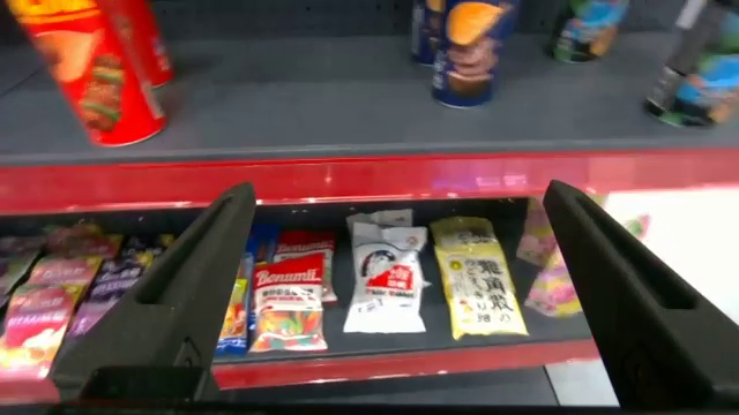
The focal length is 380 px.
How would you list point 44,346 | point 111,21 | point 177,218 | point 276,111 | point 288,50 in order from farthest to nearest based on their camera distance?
point 177,218 → point 44,346 → point 288,50 → point 276,111 → point 111,21

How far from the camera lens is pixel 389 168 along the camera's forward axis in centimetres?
32.6

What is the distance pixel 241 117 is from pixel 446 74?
201 millimetres

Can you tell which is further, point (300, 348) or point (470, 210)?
point (470, 210)

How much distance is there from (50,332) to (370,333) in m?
0.539

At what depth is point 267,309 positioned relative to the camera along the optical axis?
66.8cm

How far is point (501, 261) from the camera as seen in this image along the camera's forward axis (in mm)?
740

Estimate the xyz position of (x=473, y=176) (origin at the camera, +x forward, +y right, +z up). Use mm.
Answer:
(330, 92, 27)

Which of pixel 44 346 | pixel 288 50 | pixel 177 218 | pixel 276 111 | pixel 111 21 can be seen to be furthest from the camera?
pixel 177 218

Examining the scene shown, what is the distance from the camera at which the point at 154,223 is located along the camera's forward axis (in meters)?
0.779

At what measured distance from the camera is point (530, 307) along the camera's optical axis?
2.259 ft

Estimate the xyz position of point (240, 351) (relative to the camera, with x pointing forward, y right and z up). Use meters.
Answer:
(0.633, -0.211, -0.237)

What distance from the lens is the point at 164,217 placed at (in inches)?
30.50

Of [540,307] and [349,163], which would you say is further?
[540,307]

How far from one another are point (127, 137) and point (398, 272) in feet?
1.570

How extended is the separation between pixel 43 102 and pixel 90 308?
0.417 metres

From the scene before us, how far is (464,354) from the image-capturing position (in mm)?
641

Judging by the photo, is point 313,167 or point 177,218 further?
point 177,218

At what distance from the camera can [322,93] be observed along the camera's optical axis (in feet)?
1.338

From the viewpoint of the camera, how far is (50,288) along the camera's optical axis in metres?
0.686

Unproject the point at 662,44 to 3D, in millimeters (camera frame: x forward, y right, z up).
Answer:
(514, 397, 222)

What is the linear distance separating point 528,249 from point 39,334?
874 mm
